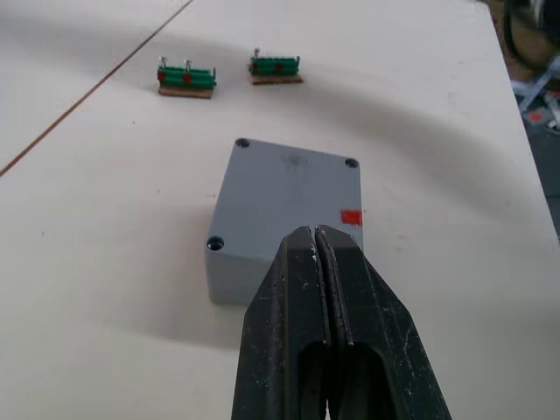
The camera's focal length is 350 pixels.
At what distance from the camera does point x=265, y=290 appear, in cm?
7.1

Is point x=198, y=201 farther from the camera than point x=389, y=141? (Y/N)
N

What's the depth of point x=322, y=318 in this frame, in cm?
6.2

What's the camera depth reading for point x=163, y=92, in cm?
28.5

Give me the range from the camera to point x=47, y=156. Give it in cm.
23.3

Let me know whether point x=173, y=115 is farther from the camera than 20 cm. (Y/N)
Y

